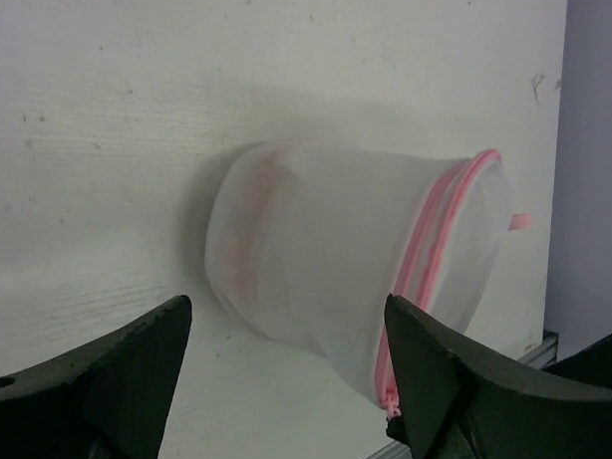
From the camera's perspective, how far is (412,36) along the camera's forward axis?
0.399 m

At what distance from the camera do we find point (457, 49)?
17.64 inches

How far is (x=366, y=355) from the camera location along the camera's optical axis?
0.626 ft

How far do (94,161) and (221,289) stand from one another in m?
0.118

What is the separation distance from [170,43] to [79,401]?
246 mm

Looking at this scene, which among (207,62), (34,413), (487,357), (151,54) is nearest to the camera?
(34,413)

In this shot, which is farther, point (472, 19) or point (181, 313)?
point (472, 19)

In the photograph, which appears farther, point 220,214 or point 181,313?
point 220,214

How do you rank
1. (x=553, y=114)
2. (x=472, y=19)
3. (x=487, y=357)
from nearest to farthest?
(x=487, y=357), (x=472, y=19), (x=553, y=114)

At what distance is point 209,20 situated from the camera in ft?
0.896

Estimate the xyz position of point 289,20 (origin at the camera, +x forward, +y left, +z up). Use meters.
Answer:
(0.311, 0.013, 0.167)

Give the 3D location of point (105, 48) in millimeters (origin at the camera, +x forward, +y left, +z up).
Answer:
(236, 121, 109)

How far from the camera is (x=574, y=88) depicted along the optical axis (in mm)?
651

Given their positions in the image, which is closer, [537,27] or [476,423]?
[476,423]

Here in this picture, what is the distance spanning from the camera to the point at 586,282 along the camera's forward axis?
67.2 cm

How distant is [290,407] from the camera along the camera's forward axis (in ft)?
1.145

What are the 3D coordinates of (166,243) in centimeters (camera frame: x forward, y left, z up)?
(27.0, 9.6, -1.0)

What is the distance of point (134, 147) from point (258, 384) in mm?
210

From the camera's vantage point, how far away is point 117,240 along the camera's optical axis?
250mm

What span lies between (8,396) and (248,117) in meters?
0.261

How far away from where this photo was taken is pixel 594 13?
624 millimetres

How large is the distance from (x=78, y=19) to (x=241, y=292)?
0.191 m

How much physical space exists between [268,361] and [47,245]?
18.8cm
